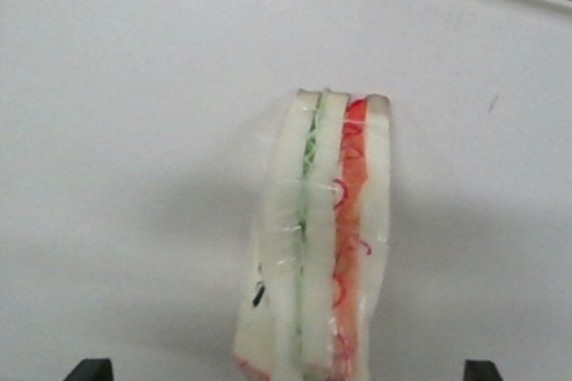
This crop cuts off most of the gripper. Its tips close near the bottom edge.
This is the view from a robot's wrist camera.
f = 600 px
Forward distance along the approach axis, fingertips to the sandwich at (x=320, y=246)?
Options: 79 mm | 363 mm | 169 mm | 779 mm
79 mm
